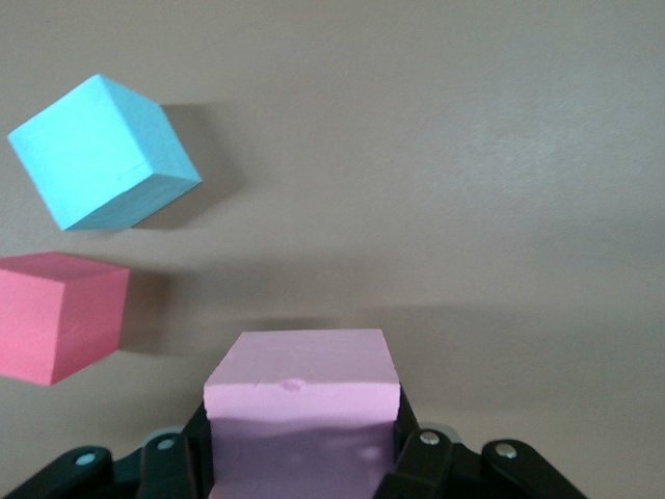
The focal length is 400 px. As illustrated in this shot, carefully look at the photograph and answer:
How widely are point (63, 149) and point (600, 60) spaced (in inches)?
11.99

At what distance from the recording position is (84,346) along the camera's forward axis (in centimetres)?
24.2

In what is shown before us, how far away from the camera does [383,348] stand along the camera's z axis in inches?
6.19

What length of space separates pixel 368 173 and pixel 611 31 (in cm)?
16.3

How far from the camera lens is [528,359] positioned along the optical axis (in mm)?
253

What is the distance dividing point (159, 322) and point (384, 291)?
15.5cm

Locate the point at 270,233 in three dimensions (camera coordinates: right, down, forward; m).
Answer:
(-0.042, -0.012, 0.262)

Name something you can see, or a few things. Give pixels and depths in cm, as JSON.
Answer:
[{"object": "pink block", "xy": [301, 412], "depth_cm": 12.3}]

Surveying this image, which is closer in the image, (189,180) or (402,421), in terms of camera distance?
(402,421)

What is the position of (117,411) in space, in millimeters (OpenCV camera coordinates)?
(-155, 114, 284)

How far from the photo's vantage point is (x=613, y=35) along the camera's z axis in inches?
9.19

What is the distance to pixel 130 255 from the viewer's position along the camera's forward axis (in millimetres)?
273

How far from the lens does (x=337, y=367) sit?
0.136 m

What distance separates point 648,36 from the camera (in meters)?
0.232

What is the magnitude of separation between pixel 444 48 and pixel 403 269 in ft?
0.452

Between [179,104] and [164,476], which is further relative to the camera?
[179,104]

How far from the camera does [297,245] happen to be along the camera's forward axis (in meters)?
0.261

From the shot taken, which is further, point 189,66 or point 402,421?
point 189,66
